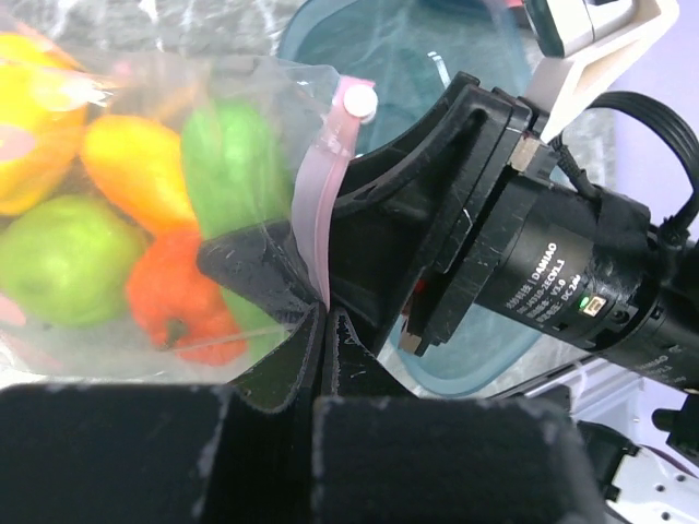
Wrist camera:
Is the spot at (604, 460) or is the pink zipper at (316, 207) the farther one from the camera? It's the spot at (604, 460).
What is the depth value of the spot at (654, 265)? The depth is 15.0 cm.
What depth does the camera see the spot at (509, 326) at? The spot at (509, 326) sits about 51.5 cm away.
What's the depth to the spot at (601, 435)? Looks like 44.4 cm.
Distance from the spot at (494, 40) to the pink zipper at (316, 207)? ~45.0 cm
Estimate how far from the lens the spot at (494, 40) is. Its depth is about 48.2 cm.
